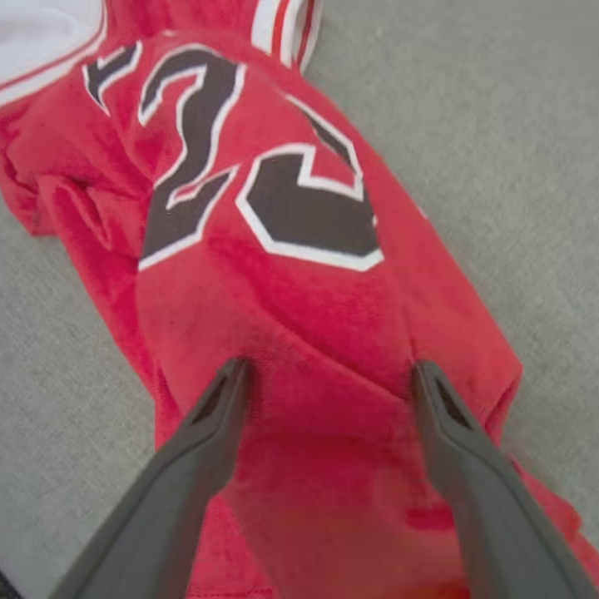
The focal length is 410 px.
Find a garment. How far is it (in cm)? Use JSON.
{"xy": [238, 223], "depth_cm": 9.3}
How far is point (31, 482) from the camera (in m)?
0.163
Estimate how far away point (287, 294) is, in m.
0.096
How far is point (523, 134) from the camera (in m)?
0.195
